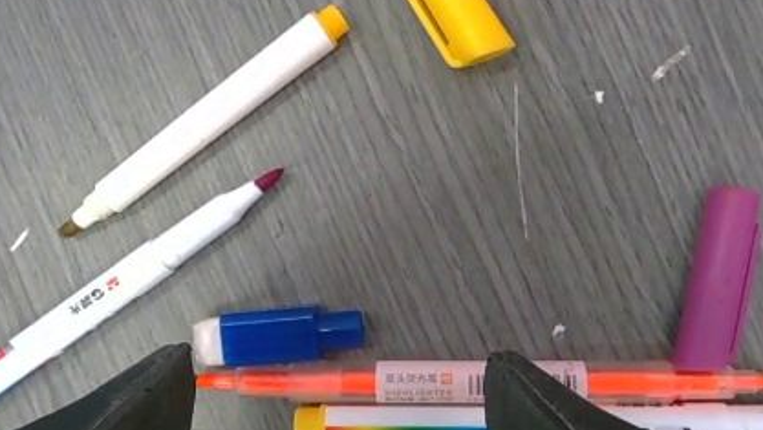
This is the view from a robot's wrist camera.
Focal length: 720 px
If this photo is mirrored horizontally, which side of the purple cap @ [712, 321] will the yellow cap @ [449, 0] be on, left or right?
right

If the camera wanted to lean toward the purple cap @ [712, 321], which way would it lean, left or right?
right

